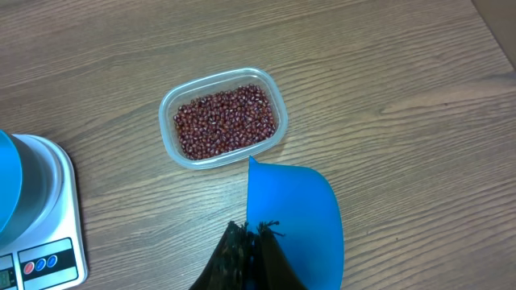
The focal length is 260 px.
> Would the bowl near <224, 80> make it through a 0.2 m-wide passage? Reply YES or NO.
YES
